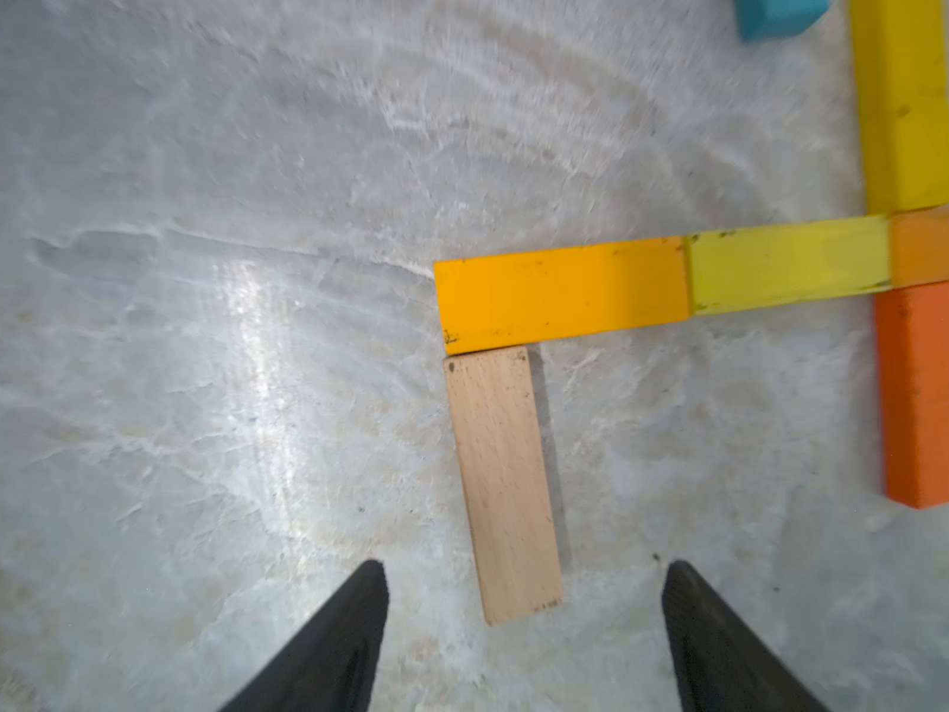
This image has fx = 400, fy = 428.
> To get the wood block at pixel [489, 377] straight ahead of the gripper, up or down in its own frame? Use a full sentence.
In the end effector's frame, pointing straight at the wood block at pixel [489, 377] requires the gripper to move up.
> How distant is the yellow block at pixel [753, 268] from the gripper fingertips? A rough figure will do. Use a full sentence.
Distance from the claw tips to the yellow block at pixel [753, 268] is estimated at 13 cm.
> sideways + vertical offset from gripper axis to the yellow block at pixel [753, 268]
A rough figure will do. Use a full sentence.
The in-plane displacement from the gripper axis to the yellow block at pixel [753, 268] amounts to 8 cm right and 5 cm up.
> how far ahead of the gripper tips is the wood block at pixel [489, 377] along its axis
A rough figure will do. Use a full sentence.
The forward distance from the fingertips along the gripper's pointing direction to the wood block at pixel [489, 377] is 6 cm.
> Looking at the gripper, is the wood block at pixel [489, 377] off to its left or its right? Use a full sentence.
To center on the wood block at pixel [489, 377], the arm must translate left.
